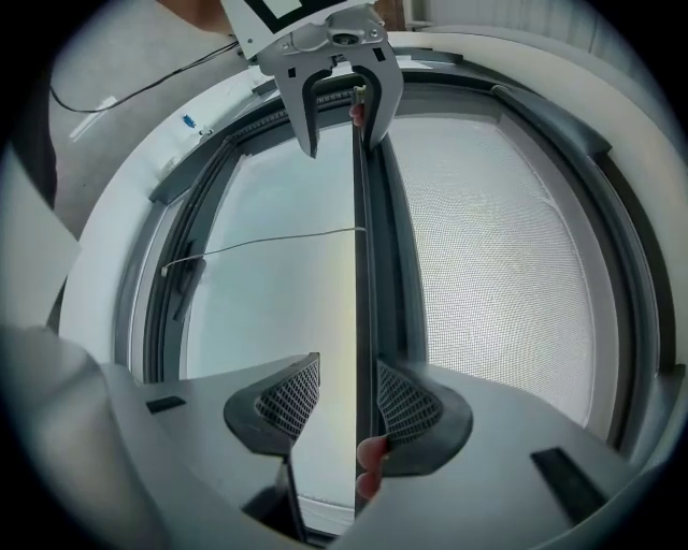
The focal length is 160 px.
Out of the spot at pixel column 221, row 353 and the spot at pixel column 349, row 153, which one is the farther away?
The spot at pixel column 349, row 153.
How far would I have to move to get from the spot at pixel column 334, row 332 to the spot at pixel column 342, row 382 in a straight line in centimetres?
Approximately 6.2 cm.
What distance is the spot at pixel column 255, row 279 from the camera at in centimetres?
Approximately 24.6 cm.
Let me check the distance from the spot at pixel column 349, row 153 to the spot at pixel column 315, row 323. (in centimetres)
Approximately 32.8 cm.
Measure the spot at pixel column 221, row 353 to the spot at pixel column 255, row 279, straight line. (in centimetres)
Approximately 14.4 cm.
Which sits in front relative to the camera, the spot at pixel column 328, row 160 or the spot at pixel column 334, row 332?
The spot at pixel column 334, row 332.
Camera-to-spot at pixel column 315, row 323 range in centimetres?
Approximately 20.0 cm.
How far off is the spot at pixel column 342, row 382 from whoever took this picture in centimetres?
Approximately 17.1 cm.
